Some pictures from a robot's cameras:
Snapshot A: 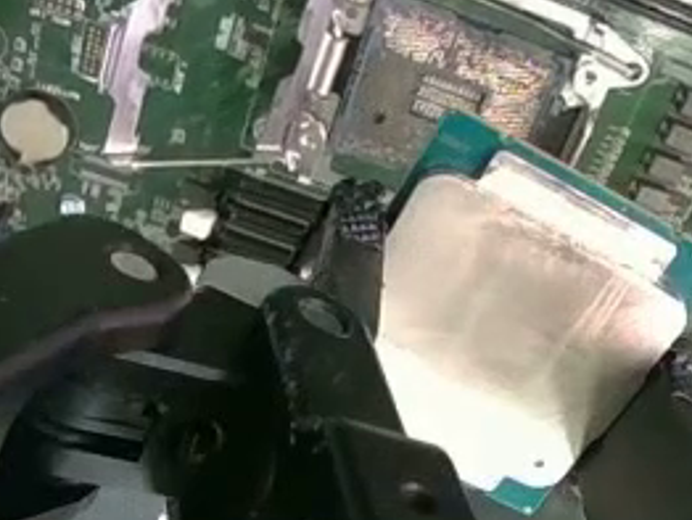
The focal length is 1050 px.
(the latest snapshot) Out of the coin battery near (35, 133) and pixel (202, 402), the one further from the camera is the coin battery near (35, 133).
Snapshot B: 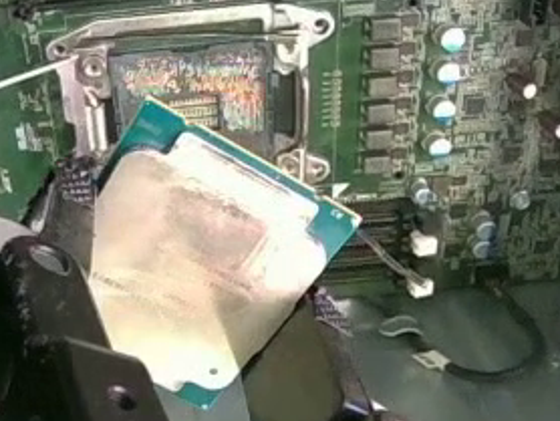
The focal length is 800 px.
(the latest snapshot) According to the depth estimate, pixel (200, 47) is 296 mm from the camera.
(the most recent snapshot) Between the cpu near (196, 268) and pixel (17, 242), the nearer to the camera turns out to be pixel (17, 242).
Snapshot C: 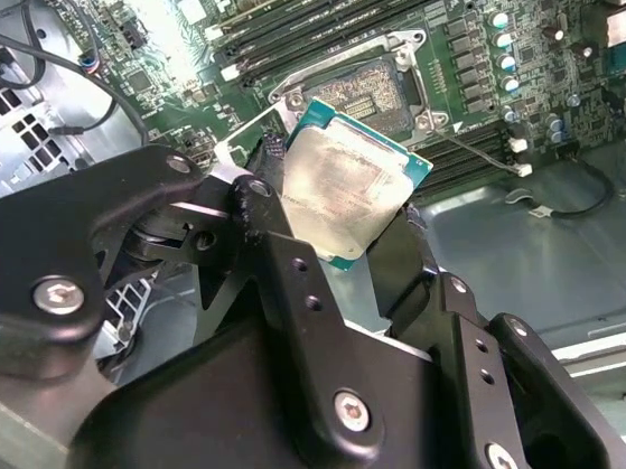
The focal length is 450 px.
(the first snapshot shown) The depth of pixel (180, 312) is 106 mm.
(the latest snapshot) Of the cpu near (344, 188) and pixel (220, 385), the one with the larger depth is the cpu near (344, 188).
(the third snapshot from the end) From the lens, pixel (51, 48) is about 322 mm away.
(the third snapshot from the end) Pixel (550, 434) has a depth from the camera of 144 mm.
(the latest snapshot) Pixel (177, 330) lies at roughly 345 mm from the camera.
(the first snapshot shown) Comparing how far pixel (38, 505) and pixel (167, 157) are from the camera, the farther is pixel (167, 157).
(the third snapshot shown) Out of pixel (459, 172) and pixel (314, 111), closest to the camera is pixel (314, 111).
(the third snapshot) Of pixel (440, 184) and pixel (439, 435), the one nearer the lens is pixel (439, 435).
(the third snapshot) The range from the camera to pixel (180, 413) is 57 mm.
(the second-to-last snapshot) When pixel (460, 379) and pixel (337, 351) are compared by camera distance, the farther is pixel (460, 379).
